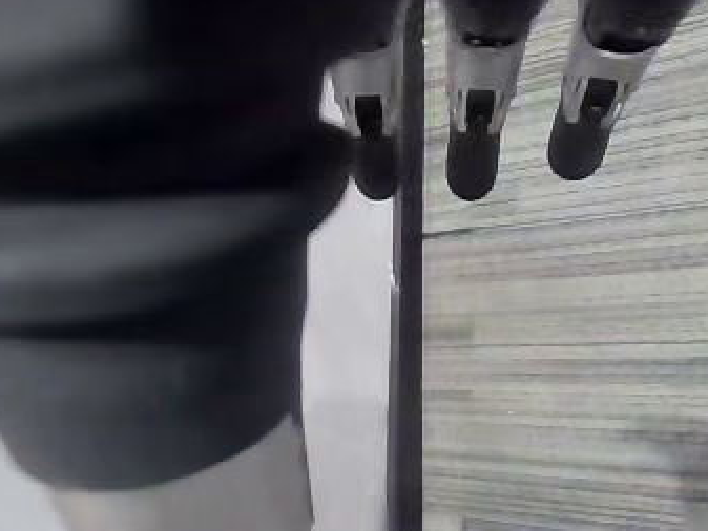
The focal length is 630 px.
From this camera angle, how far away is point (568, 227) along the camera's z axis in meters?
0.718

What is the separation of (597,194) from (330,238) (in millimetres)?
303

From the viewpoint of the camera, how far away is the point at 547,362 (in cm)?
69.4

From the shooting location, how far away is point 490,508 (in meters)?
0.694

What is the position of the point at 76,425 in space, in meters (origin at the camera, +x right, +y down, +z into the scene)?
(-0.026, 0.015, 0.061)

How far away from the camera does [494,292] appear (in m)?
0.757

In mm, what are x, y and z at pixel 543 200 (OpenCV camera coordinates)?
(224, -77, 746)

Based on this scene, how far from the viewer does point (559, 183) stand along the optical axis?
2.419 ft

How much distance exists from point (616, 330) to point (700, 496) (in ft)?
0.605

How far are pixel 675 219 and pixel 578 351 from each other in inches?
6.71

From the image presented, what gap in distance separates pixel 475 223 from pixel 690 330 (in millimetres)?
288

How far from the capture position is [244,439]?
6.7cm

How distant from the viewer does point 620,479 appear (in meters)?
0.614

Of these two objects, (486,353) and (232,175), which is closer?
(232,175)

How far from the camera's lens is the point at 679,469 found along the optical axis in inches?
22.99

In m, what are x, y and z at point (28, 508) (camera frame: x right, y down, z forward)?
(-0.211, 0.159, 0.417)

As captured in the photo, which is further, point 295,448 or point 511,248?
point 511,248

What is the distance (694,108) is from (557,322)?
266 millimetres

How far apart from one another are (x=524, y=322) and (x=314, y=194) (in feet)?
2.284

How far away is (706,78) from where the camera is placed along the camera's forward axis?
2.182 feet

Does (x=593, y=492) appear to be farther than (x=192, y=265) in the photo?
Yes
